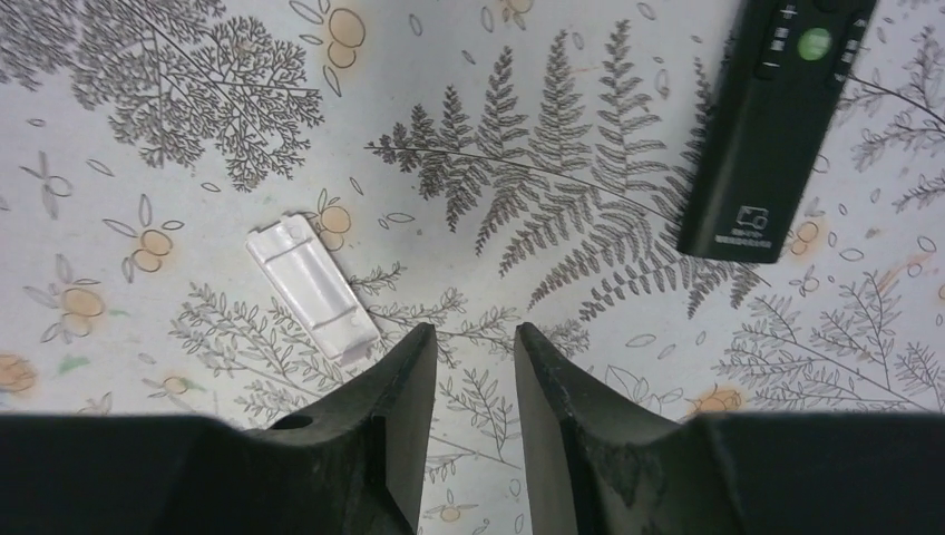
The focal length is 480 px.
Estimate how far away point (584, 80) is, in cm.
15.5
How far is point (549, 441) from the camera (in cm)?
7.2
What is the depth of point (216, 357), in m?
0.18
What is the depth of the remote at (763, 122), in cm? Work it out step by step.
Physical span ≈ 3.6 cm
Edge pixels: (715, 108), (822, 139)
Apparent span = √((822 - 715)² + (139 - 108)²) = 111 px
Depth = focal length × physical span / apparent span = 480 × 3.6 / 111 = 15.6 cm
